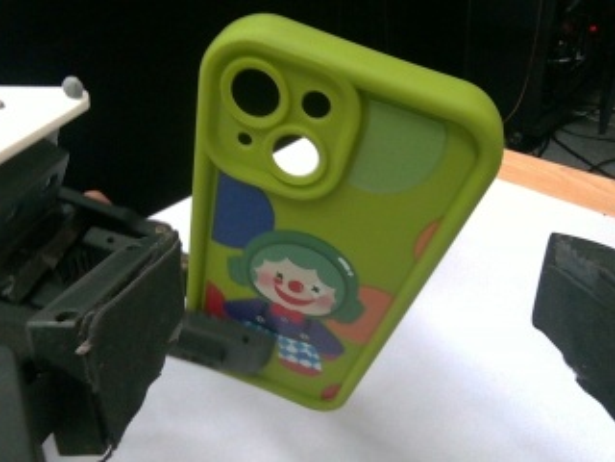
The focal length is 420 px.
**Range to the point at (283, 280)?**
140 mm.

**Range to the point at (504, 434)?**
259 mm.

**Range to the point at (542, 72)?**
1395 mm.

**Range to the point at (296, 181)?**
109 mm.

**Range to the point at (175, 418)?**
311 mm.

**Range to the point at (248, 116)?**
103 mm.

